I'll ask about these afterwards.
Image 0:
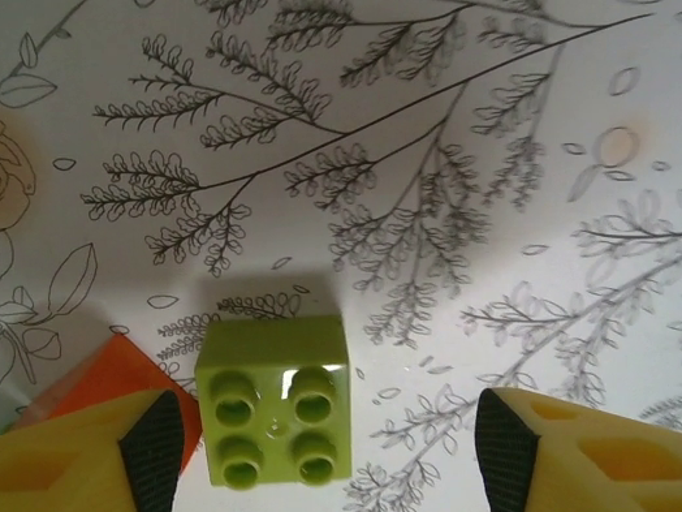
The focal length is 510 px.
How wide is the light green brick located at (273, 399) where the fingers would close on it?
3.1 centimetres
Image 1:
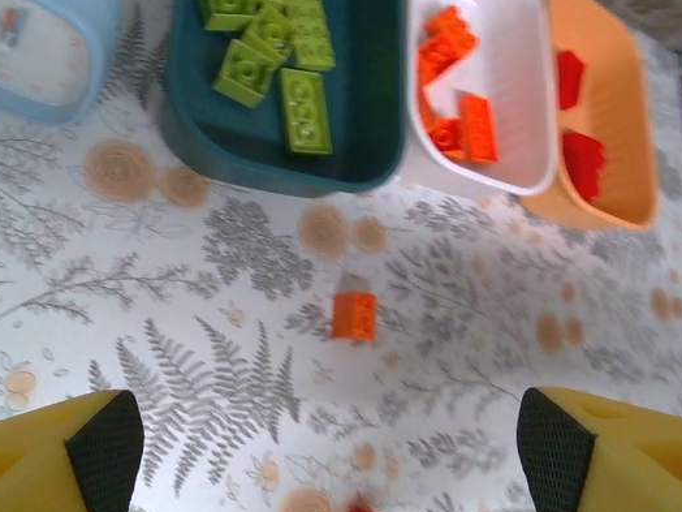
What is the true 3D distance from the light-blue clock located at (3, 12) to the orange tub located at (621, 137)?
57.6 centimetres
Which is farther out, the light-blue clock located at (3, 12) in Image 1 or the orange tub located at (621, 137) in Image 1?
The orange tub
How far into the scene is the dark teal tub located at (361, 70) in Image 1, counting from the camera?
39.7 centimetres
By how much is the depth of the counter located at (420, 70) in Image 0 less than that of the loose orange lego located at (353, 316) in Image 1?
23.9 centimetres
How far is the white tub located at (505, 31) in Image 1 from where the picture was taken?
49.7 centimetres
